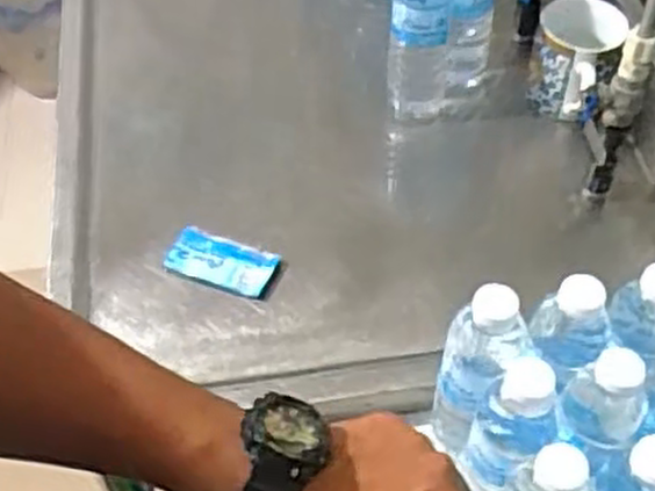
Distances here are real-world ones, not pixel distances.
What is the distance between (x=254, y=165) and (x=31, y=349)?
55.0cm

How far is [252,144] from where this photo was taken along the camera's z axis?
1011 mm

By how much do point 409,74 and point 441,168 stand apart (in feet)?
0.333

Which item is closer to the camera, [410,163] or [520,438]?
[520,438]

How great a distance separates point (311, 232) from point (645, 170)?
1.142 ft

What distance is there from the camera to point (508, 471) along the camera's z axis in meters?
0.627

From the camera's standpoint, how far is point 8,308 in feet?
1.508

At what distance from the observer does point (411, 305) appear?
0.822 metres

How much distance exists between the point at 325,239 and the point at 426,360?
0.165 metres

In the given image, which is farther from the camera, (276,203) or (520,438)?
(276,203)

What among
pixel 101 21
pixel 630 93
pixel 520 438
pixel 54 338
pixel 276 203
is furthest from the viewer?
pixel 101 21

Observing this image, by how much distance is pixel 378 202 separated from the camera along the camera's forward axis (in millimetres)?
920

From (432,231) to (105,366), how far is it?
0.472m

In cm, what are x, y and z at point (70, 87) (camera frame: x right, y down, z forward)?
(-28.0, -17.2, 100.7)

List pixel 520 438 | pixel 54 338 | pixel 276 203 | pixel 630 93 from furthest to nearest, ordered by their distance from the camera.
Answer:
pixel 276 203 > pixel 630 93 > pixel 520 438 > pixel 54 338

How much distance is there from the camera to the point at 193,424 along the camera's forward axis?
0.475 metres

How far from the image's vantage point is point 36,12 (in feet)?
6.255

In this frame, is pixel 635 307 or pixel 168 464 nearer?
pixel 168 464

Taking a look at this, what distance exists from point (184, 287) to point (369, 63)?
1.356ft

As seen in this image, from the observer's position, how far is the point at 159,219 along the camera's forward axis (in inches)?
35.41

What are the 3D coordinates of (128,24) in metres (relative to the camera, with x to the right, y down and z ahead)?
(-0.250, -0.277, 1.156)

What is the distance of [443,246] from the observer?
2.846 feet

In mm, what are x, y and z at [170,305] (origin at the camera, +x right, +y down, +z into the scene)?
(-140, 54, 820)
